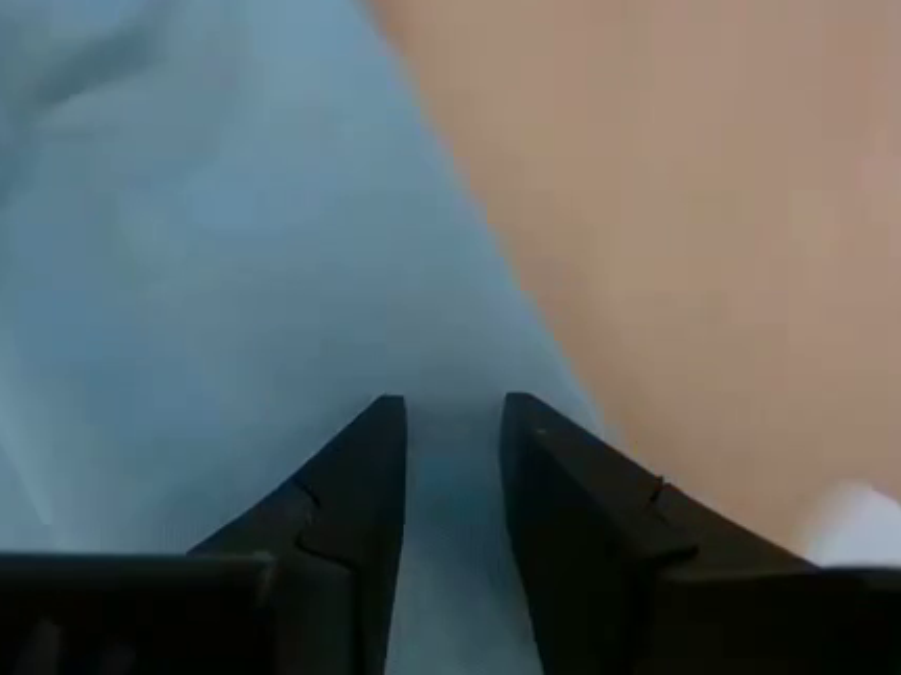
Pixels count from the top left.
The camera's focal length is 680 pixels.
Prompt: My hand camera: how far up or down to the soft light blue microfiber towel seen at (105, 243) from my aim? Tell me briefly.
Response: Target offset 2.5 centimetres up.

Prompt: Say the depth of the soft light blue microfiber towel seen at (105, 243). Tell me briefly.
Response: It's 12.0 centimetres away.

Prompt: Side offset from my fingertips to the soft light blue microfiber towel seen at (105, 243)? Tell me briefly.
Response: It's 6.1 centimetres left.

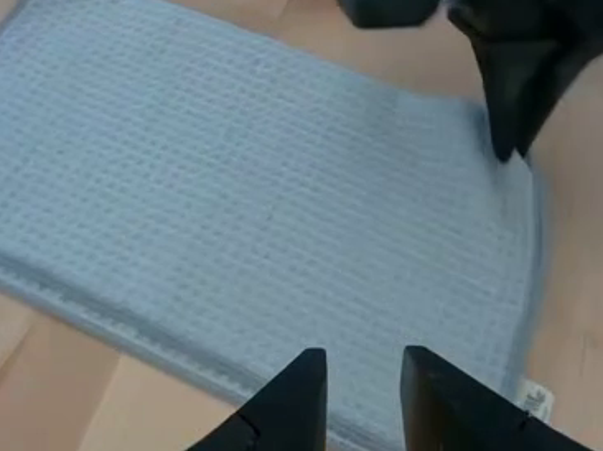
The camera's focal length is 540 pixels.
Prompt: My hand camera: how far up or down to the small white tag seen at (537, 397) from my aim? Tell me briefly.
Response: Target offset 8.0 centimetres down.

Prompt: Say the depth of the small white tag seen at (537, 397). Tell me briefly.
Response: It's 24.8 centimetres away.

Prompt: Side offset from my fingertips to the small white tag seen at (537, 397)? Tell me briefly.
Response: It's 9.2 centimetres right.

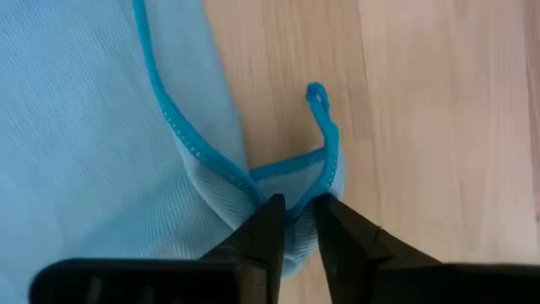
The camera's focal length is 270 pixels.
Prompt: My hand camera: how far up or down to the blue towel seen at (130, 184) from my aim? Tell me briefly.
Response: Target offset 0.5 centimetres up.

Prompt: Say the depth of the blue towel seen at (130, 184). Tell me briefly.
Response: It's 11.2 centimetres away.

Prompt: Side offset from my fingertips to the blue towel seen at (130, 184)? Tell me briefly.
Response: It's 6.9 centimetres left.

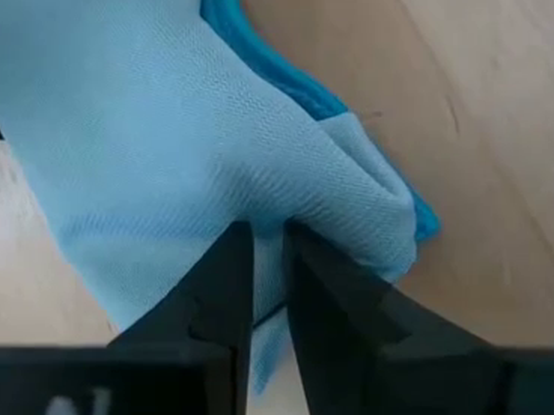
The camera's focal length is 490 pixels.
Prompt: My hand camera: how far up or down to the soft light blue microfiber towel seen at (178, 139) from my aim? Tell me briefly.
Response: Target offset 2.1 centimetres up.

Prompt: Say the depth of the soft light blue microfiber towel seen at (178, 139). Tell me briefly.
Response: It's 12.1 centimetres away.

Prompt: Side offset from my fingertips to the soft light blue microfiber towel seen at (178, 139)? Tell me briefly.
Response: It's 2.3 centimetres left.

